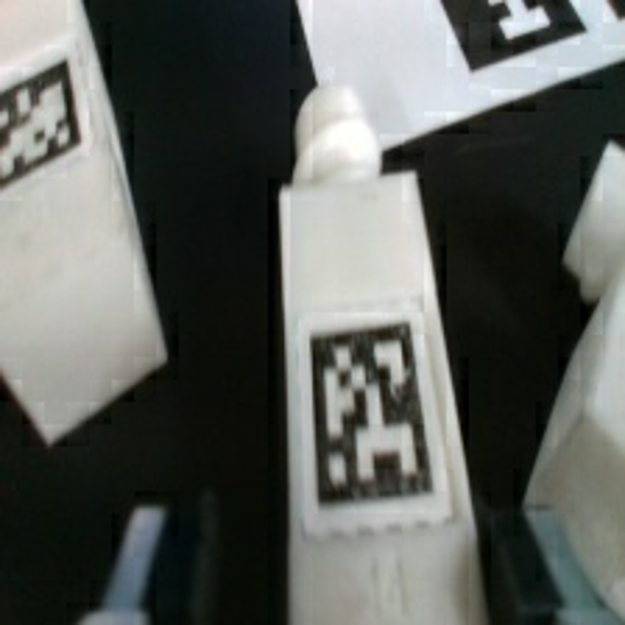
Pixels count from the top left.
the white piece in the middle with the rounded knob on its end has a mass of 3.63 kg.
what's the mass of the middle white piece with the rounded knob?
3.63 kg
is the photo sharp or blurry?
blurry
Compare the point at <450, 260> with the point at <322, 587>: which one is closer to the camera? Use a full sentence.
Of the point at <450, 260> and the point at <322, 587>, the camera is closer to the point at <322, 587>.
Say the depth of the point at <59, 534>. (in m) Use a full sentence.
The distance between the lens and the point at <59, 534> is 0.102 m.
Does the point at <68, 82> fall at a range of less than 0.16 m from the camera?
yes
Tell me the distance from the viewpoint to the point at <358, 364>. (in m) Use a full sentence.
The z-distance from the camera to the point at <358, 364> is 0.083 m.
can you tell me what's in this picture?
a few white pieces, some with black-and-white square-patterned tags on them, are on a black surface, with blurry gripper fingers at the bottom edge.
